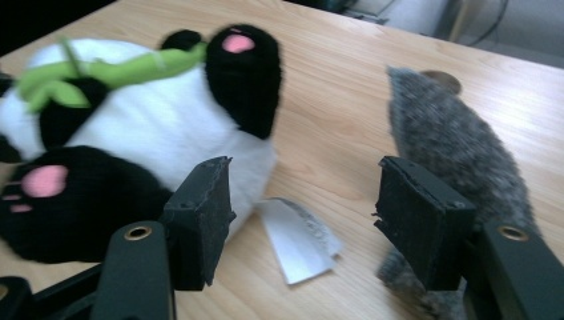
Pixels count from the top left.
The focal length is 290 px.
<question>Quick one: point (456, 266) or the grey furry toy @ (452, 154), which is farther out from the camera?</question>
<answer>Probably the grey furry toy @ (452, 154).</answer>
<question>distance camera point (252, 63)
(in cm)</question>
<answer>Maybe 15.1 centimetres.</answer>
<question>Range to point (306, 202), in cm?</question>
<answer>It's roughly 23.2 centimetres from the lens.</answer>
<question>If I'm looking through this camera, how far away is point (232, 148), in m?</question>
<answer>0.176 metres or so.</answer>
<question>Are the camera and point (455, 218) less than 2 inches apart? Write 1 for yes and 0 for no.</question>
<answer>0</answer>
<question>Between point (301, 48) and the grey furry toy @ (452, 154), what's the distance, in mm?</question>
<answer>Roughly 256 millimetres.</answer>
